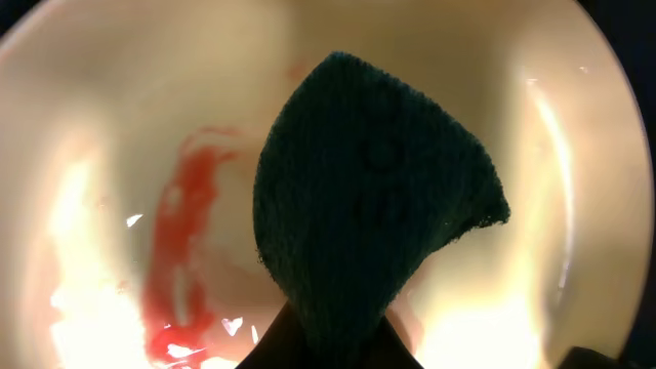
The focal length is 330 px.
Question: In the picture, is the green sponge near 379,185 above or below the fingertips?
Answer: The green sponge near 379,185 appears above the fingertips in the picture.

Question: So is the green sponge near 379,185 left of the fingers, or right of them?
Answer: I'm going with right.

